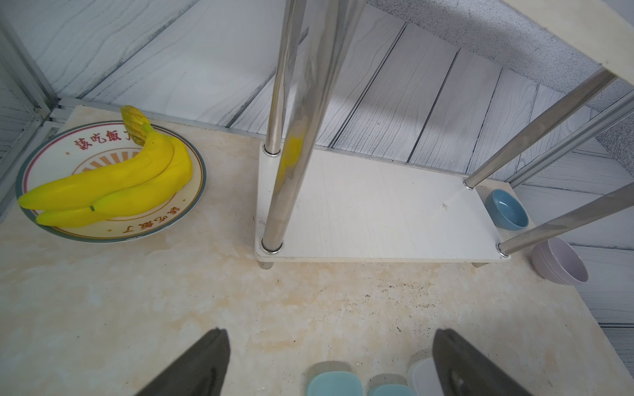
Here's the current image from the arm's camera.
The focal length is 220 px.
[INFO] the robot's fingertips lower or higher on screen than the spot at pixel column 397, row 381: higher
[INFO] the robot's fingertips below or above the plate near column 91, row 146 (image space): below
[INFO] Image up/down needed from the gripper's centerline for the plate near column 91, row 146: up
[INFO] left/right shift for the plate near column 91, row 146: 34 cm left
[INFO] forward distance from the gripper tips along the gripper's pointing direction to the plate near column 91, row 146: 26 cm
